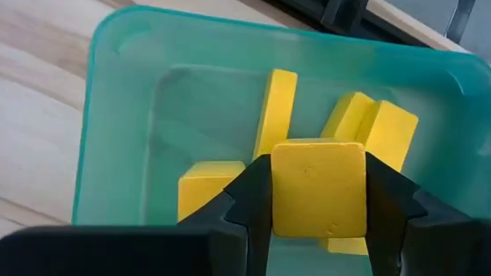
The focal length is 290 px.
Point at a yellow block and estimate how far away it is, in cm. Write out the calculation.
Location: (319, 193)
Edges: (318, 139), (318, 236)
Apparent span = 236 - 139 = 97 px
Real span ~ 3.0 cm
Distance from the camera = focal length * real span / apparent span = 290 * 3.0 / 97 = 9.0 cm
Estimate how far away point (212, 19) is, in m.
0.11
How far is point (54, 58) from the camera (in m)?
0.16
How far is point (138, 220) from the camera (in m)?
0.17
